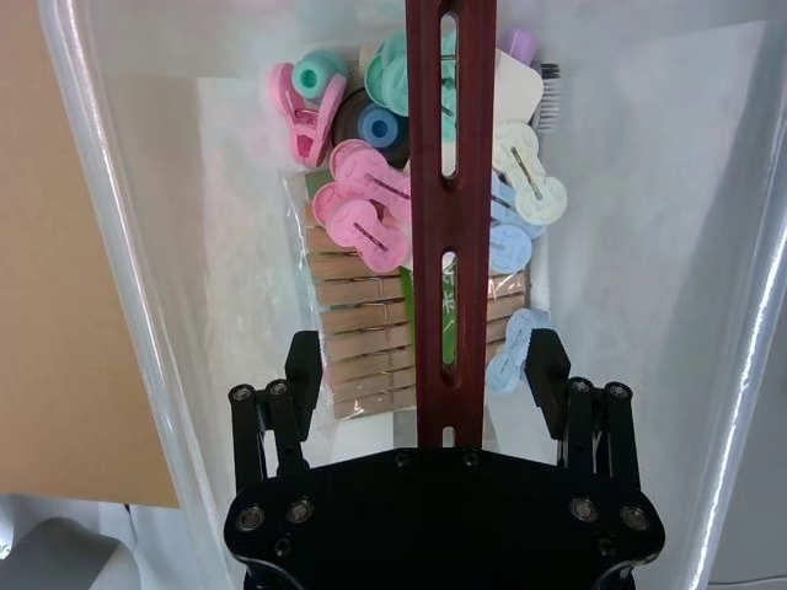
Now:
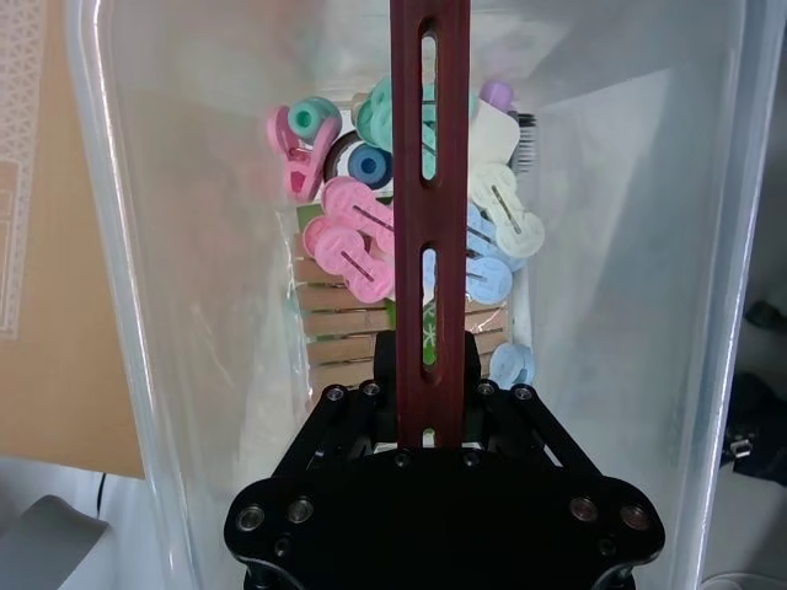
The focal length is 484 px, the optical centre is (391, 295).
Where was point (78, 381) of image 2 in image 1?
[27, 405]
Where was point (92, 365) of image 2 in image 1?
[37, 385]
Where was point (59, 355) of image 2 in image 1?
out of view
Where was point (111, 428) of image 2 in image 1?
[81, 453]
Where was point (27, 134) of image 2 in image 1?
out of view
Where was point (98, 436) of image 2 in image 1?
[70, 463]
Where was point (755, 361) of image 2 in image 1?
out of view
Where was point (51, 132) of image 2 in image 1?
out of view
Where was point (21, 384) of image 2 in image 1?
out of view
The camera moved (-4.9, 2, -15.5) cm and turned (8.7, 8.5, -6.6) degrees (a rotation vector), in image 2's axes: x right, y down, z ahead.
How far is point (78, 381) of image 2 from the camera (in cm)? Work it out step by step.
Match in image 1: (27, 405)
Lens distortion: small
Without the rotation = (27, 405) rotated by (-8.7, -8.5, 6.6) degrees = (-139, 452)
Disparity in x = -139 − 78 = -217 px
Pixels from centre = -139 − 391 = -530 px
Depth = (focal length × move right − pixels from centre × move ahead) / disparity = (484 × (-4.9) − (-530) × (-15.5)) / (-217) = (-2371.6 − 8215) / (-217) = -10586.6 / (-217) = 48.8 cm
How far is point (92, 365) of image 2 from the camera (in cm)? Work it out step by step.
Match in image 1: (37, 385)
Lens distortion: small
Without the rotation = (37, 385) rotated by (-8.7, -8.5, 6.6) degrees = (-119, 428)
Disparity in x = -119 − 92 = -211 px
Pixels from centre = -119 − 391 = -510 px
Depth = (focal length × move right − pixels from centre × move ahead) / disparity = (484 × (-4.9) − (-510) × (-15.5)) / (-211) = (-2371.6 − 7905) / (-211) = -10276.6 / (-211) = 48.7 cm
